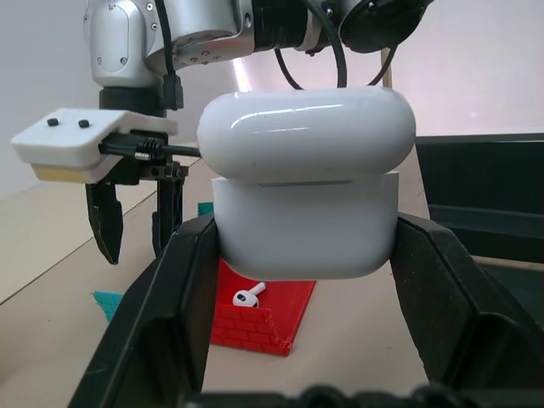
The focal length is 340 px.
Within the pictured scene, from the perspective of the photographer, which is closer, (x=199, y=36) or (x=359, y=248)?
(x=359, y=248)

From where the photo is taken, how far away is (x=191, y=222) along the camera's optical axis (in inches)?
3.59

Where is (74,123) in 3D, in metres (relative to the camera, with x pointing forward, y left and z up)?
(0.177, 0.105, 0.044)

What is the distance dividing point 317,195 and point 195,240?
0.032 m

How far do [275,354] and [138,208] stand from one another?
0.317 m

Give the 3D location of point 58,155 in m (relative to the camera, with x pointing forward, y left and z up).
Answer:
(0.163, 0.105, 0.024)

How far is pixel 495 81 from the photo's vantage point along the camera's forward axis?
0.878 meters

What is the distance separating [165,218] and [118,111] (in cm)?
8.3

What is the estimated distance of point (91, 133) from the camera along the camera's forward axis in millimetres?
169

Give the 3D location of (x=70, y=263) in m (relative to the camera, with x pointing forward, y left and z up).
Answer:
(0.337, 0.204, -0.059)

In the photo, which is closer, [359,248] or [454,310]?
[454,310]

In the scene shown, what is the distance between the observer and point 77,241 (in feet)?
1.260

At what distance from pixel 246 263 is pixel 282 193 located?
22 millimetres

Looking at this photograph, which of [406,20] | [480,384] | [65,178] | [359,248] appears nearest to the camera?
[480,384]

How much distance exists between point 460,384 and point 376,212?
0.040m

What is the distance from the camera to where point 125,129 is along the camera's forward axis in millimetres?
191

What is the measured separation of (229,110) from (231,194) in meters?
0.022

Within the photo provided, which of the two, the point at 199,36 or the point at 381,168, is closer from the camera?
the point at 381,168

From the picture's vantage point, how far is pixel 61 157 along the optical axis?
0.163 meters

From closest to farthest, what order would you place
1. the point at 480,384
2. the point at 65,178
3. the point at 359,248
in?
the point at 480,384
the point at 359,248
the point at 65,178

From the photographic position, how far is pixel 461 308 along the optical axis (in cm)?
6.1

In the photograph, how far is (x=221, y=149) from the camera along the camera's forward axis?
7.4cm

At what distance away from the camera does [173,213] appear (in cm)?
24.5
